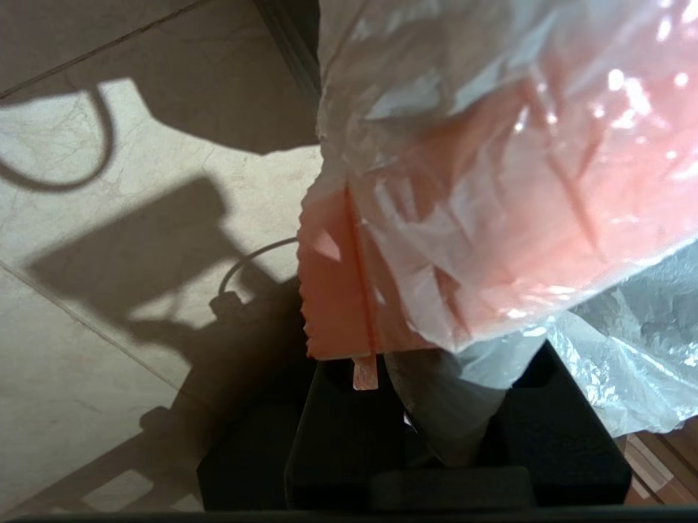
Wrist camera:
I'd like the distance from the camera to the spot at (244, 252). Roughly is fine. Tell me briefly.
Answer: 43 cm, roughly.
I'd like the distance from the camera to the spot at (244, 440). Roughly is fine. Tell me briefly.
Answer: 51 cm, roughly.
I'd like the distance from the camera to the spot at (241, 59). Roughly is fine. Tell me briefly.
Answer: 32 cm, roughly.
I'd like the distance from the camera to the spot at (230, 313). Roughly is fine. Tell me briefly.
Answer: 47 cm, roughly.
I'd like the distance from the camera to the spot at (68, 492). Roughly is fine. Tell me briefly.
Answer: 54 cm, roughly.
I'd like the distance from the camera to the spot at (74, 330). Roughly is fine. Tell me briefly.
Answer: 41 cm, roughly.
